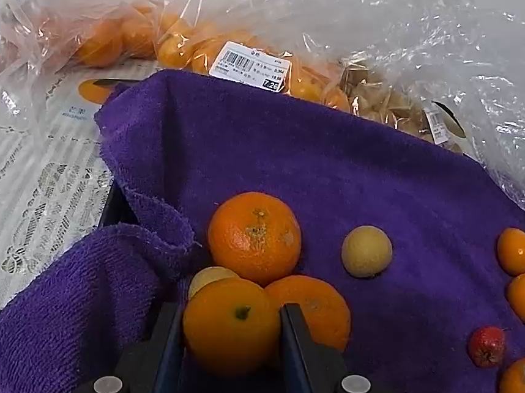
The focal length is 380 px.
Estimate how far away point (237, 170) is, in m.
0.221
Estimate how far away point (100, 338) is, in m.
0.109
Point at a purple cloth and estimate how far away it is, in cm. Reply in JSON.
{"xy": [186, 140], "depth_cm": 21.6}
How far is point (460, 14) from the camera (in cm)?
26.4
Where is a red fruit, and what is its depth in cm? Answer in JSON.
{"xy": [486, 347], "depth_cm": 15.7}
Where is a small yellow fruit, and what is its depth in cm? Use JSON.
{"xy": [366, 247], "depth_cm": 17.6}
